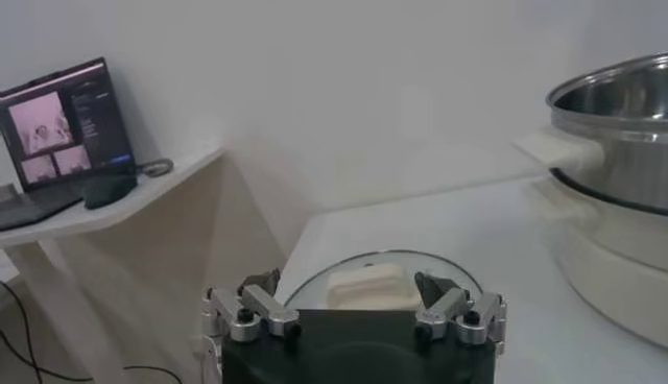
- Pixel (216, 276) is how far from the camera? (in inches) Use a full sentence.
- In camera coordinates, pixel (216, 276) has a depth of 37.2 in.
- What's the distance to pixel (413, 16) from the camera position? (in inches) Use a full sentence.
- Seen from the camera, pixel (413, 16) lies at a depth of 24.6 in.
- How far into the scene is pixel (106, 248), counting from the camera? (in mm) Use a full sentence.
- Along the camera's viewing axis, pixel (106, 248) is 989 mm out.
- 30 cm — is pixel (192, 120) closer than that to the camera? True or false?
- false
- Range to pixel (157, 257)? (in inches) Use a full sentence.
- Looking through the camera, pixel (157, 257) is about 37.8 in away.
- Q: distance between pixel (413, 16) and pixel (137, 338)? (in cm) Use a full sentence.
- The 3D distance between pixel (413, 16) and pixel (137, 338) comes to 122.5 cm.
